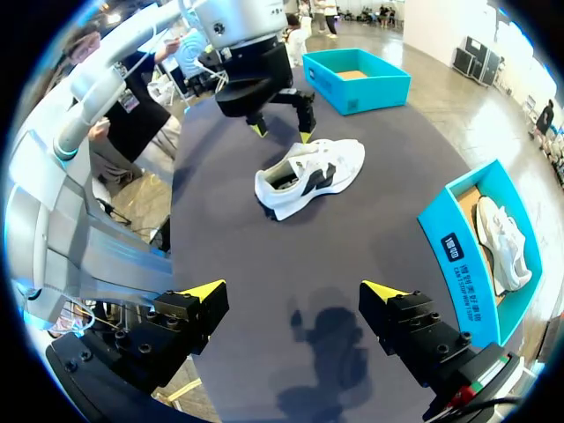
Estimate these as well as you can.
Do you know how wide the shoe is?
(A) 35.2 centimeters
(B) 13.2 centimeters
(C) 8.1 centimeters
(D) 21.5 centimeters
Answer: B
